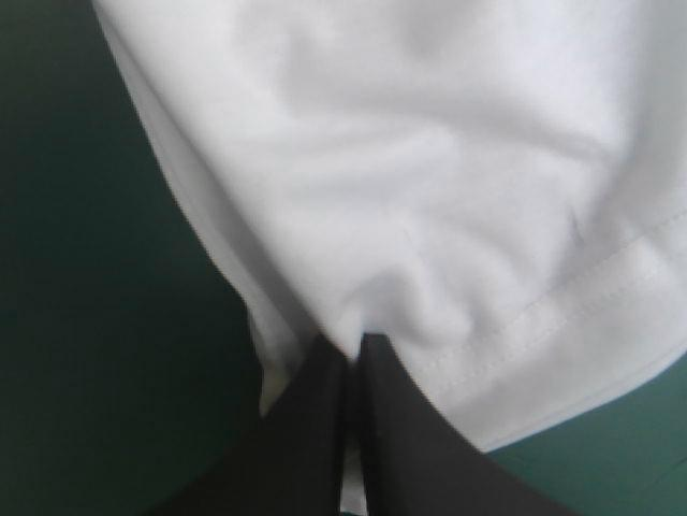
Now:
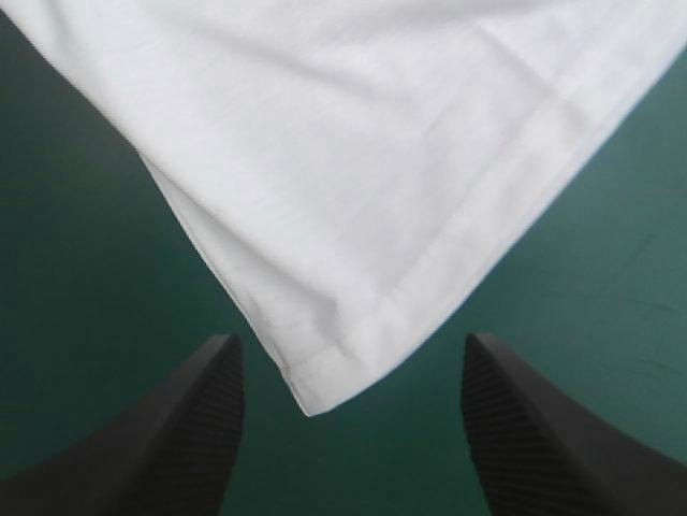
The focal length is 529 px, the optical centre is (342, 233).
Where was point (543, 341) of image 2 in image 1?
out of view
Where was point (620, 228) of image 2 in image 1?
out of view
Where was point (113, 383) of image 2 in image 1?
out of view
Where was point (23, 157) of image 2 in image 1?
out of view
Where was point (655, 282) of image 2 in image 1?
out of view
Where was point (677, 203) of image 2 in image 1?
out of view
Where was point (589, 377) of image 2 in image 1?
out of view
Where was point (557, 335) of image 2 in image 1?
out of view
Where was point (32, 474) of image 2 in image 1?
on the gripper
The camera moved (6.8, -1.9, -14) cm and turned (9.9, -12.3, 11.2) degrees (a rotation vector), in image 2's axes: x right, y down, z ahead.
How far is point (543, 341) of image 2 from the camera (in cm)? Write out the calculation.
In image 1: out of view, so can't triangulate
Depth by eye ≈ 21.0 cm
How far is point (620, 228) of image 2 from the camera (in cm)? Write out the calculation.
In image 1: out of view, so can't triangulate
Depth by eye ≈ 20.0 cm
